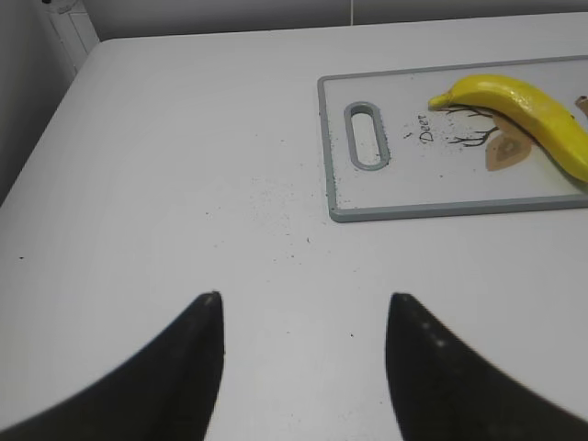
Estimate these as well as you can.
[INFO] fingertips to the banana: 16.7 inches.
